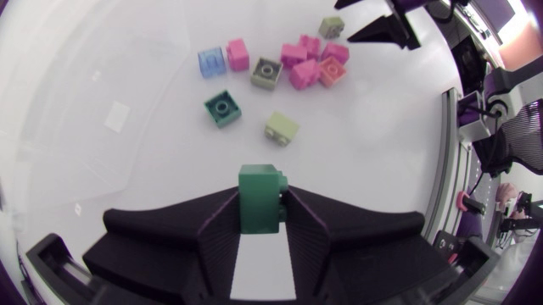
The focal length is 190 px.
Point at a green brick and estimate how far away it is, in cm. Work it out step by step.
Position in the image: (282, 128)
Endpoints: (267, 120), (293, 137)
Span in pixels = sqrt((293 - 267)^2 + (137 - 120)^2) = 31 px
Real span: about 3.1 cm
Depth = focal length * real span / span in pixels = 190 * 3.1 / 31 = 19.0 cm
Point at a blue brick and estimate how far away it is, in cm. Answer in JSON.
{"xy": [209, 58], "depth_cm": 22.1}
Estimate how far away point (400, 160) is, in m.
0.228
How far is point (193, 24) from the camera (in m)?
0.260
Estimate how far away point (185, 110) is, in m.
0.226
